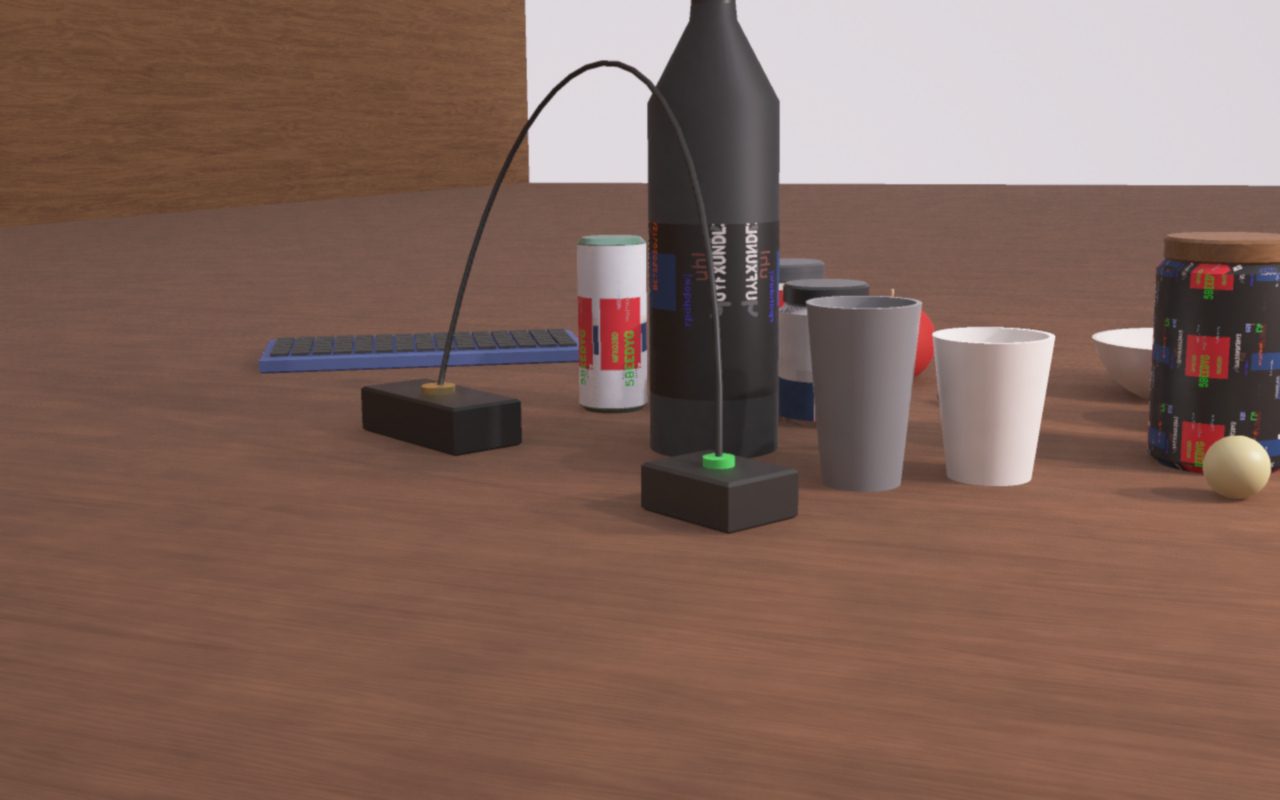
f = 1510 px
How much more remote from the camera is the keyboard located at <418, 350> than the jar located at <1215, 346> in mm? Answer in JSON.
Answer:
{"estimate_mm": 477}
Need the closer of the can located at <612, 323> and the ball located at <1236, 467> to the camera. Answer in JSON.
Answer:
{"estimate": "ball"}
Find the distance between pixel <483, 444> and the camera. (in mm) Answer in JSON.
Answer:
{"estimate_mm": 1026}
